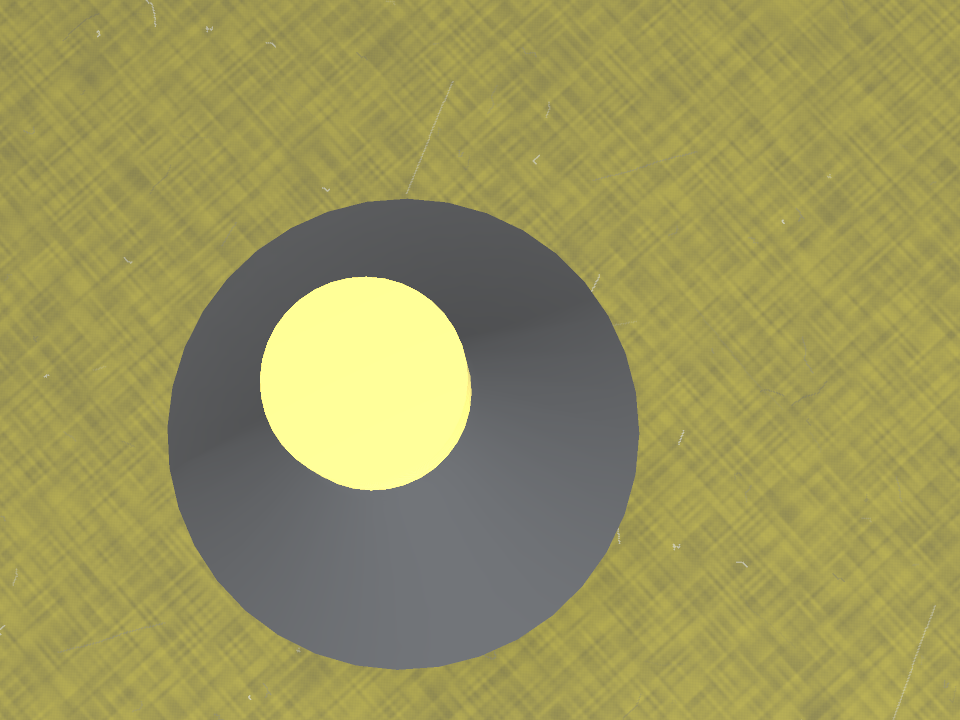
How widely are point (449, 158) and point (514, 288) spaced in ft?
0.893

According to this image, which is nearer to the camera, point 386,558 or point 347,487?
point 347,487

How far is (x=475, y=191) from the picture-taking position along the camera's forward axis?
587 mm

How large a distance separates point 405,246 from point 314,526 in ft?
0.173

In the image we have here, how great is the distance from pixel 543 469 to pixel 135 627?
0.293 m

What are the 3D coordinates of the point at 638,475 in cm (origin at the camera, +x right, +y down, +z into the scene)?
(4.9, 3.6, 57.3)

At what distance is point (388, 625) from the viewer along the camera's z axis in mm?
324

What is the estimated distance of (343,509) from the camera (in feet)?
0.962

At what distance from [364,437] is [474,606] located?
0.068 m

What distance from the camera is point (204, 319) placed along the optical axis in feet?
1.129

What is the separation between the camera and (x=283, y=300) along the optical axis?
1.028 ft

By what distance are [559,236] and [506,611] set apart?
0.269 m

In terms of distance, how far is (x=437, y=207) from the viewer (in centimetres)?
34.5

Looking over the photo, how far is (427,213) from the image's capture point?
34.1cm

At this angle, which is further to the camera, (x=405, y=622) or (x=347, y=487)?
(x=405, y=622)

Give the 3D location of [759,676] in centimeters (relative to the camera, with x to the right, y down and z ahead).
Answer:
(8.5, 9.7, 56.4)

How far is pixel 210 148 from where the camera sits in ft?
1.939

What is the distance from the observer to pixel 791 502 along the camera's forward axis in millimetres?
571

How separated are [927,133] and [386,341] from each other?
36.1cm

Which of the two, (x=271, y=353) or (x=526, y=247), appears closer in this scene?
(x=271, y=353)

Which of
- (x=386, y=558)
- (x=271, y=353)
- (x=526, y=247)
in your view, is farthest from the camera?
(x=526, y=247)

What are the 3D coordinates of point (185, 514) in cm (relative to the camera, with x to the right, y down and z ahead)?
(-5.4, 2.9, 34.1)

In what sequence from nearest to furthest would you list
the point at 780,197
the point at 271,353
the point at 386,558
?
the point at 271,353 → the point at 386,558 → the point at 780,197
